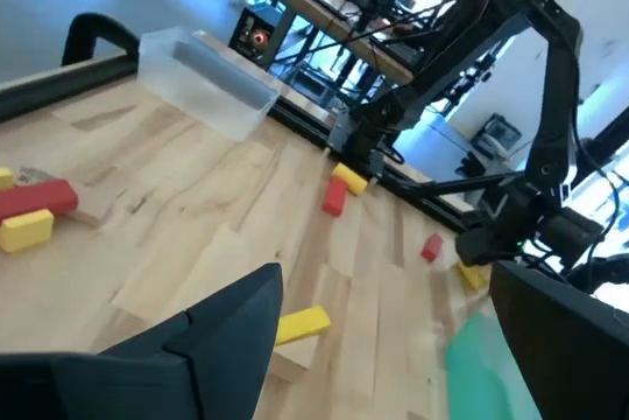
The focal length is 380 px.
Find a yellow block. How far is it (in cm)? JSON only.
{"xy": [23, 231], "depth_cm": 28.5}
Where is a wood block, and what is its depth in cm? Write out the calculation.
Position in the image: (292, 357)
Edges: (285, 380), (298, 341)
Size in pixels = √((298 - 285)² + (380 - 341)²) = 41 px
Real size ≈ 3.5 cm
Distance from the camera = focal length · real size / size in pixels = 380 · 3.5 / 41 = 32.4 cm
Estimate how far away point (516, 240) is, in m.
0.580
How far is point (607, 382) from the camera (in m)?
0.064
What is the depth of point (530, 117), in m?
5.296
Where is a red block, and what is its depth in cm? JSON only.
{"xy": [2, 204], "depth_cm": 28.4}
